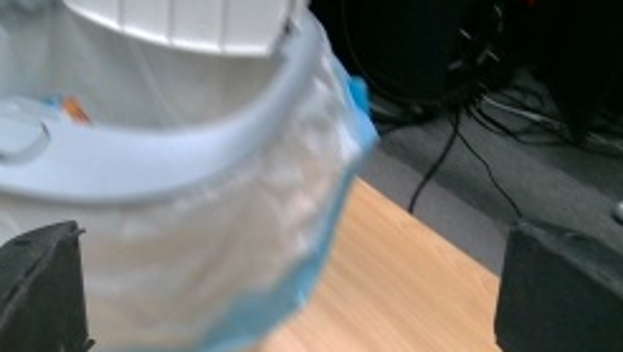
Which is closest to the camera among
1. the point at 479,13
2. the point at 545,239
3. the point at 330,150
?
the point at 545,239

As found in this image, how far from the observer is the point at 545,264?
0.082m

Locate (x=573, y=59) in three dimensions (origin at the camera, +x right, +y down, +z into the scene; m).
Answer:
(0.804, -0.358, 1.842)

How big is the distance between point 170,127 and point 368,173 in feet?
4.362

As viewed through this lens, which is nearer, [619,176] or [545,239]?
[545,239]

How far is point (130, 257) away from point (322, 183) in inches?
3.81

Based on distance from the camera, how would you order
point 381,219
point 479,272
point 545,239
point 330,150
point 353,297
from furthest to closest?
point 381,219 → point 479,272 → point 353,297 → point 330,150 → point 545,239

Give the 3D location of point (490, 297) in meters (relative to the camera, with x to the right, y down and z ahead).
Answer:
(0.153, 0.106, 0.493)

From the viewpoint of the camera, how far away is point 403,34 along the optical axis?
5.616 ft

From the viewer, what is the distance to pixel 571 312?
0.078m

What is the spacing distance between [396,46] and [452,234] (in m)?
0.601

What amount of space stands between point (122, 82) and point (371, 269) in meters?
0.268

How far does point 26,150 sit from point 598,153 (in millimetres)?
2010

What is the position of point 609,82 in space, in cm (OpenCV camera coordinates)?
(81.7, -25.6, 165.5)

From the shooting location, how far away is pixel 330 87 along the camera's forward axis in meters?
0.267

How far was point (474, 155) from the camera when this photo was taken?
182.4 centimetres

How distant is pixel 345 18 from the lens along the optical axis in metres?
1.701

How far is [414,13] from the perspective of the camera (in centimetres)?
167.0

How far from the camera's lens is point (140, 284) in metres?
0.210

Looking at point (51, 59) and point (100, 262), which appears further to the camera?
point (51, 59)

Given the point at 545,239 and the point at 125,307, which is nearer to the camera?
the point at 545,239

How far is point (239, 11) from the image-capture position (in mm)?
301

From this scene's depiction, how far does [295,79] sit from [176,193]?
0.083 m
